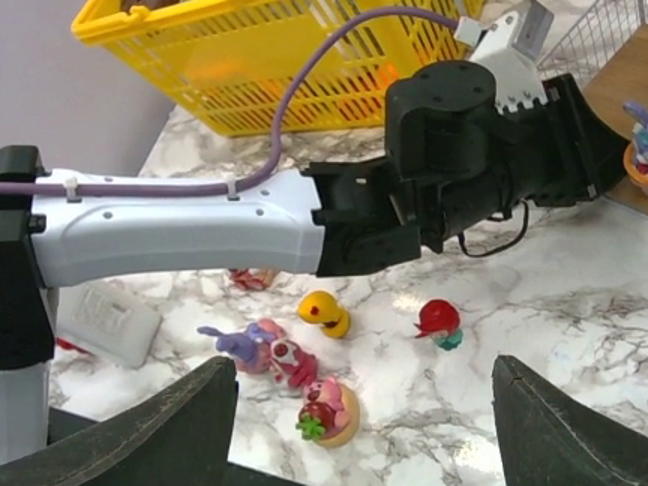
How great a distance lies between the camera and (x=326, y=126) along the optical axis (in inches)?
31.23

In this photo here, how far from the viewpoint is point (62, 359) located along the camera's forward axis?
0.853 metres

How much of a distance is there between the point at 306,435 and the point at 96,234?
0.251 m

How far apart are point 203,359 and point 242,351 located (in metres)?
0.116

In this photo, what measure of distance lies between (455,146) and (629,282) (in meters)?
0.213

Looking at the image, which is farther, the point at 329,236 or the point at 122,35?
the point at 122,35

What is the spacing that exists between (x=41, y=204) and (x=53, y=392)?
1.801ft

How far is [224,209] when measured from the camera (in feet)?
1.271

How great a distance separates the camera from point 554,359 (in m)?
0.468

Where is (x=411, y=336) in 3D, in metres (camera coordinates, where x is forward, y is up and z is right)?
(0.557, -0.090, 0.085)

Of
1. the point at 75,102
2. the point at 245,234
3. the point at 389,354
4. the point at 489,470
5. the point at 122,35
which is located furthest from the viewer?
the point at 75,102

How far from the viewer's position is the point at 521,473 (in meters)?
0.108

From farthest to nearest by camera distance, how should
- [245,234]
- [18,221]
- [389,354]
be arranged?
[389,354]
[245,234]
[18,221]

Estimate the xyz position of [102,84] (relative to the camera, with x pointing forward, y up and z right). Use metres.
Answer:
(1.007, 0.252, -0.352)

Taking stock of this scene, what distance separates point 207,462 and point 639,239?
1.536 feet

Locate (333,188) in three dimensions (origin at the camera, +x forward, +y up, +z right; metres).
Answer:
(0.418, 0.038, 0.008)

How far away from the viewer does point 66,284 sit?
386mm

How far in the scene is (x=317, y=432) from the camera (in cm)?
50.2

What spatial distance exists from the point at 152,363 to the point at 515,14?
56.9 cm

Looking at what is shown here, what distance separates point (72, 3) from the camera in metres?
0.967

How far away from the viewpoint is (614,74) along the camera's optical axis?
0.578 metres

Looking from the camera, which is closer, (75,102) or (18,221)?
(18,221)

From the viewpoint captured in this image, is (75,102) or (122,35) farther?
(75,102)
